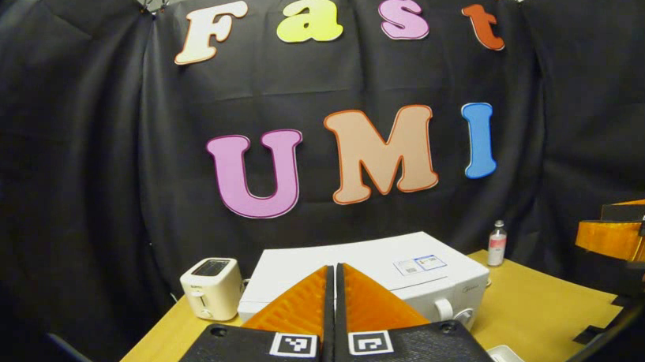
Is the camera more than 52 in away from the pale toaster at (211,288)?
No.
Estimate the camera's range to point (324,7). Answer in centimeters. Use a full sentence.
In camera coordinates, point (324,7) has a depth of 70.0 cm.
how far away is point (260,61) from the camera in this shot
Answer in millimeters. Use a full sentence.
The z-distance from the camera to point (260,61) is 709 mm.
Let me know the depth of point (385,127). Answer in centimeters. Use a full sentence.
Seen from the camera, point (385,127) lies at a depth of 73.6 cm.
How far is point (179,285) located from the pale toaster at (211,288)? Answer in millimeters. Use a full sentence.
Taking depth into account, point (179,285) and the pale toaster at (211,288) are 349 mm apart.
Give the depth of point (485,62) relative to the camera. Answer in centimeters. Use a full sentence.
In this image, the depth of point (485,62) is roughly 73.2 cm.
